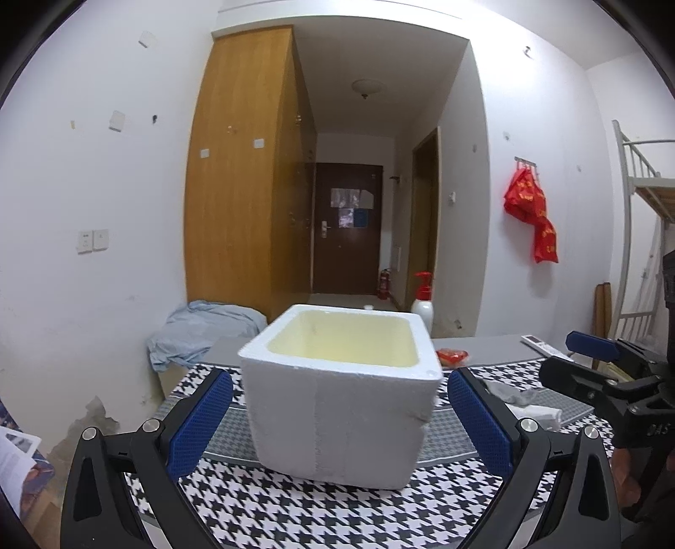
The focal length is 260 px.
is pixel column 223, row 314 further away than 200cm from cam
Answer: no
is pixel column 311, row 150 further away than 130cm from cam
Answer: yes
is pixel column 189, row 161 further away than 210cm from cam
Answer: no
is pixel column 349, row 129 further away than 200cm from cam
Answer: yes
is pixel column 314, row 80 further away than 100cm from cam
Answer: yes
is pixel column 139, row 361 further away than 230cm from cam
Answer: no
